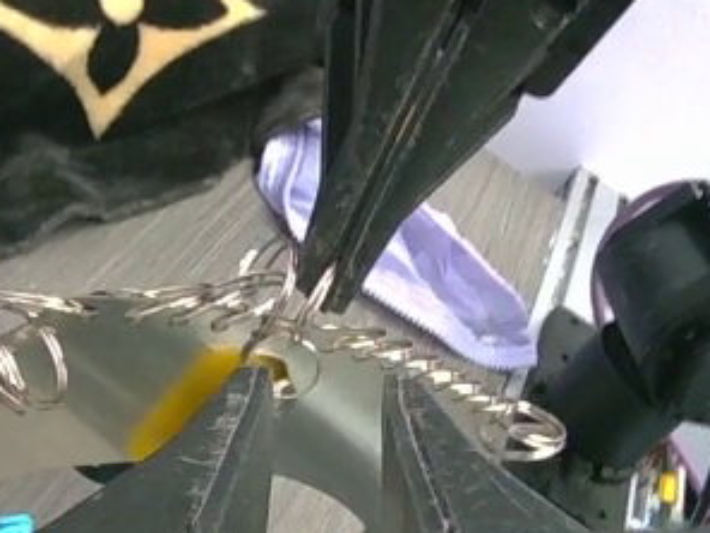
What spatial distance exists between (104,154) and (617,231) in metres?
0.258

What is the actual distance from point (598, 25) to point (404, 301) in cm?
30.8

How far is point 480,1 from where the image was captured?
18.4cm

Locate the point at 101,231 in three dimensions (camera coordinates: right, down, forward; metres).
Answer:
(-0.123, -0.017, 0.455)

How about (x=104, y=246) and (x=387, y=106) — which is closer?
(x=387, y=106)

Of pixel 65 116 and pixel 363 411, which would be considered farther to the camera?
pixel 65 116

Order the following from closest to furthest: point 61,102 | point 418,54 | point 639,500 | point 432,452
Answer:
point 432,452 → point 418,54 → point 61,102 → point 639,500

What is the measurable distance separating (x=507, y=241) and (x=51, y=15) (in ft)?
1.124

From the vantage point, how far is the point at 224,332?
0.202m

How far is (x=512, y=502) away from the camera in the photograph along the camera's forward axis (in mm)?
92

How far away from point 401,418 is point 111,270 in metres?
0.343

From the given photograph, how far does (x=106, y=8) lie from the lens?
1.364 feet

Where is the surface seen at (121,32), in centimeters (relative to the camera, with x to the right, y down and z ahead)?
(-10.7, -10.7, 42.9)

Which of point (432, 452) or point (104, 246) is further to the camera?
point (104, 246)

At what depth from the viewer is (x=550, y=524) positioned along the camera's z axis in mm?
86

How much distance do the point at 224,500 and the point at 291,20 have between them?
43.8cm

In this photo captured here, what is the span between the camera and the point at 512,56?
187mm

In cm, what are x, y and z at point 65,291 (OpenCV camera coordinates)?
(-12.9, 1.1, 41.7)

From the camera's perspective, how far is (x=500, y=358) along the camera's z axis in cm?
52.9

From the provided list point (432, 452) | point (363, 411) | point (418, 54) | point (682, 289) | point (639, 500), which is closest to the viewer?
point (432, 452)

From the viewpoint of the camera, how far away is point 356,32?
8.51 inches

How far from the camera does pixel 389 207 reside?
0.657 feet

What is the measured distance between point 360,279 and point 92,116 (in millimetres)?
301
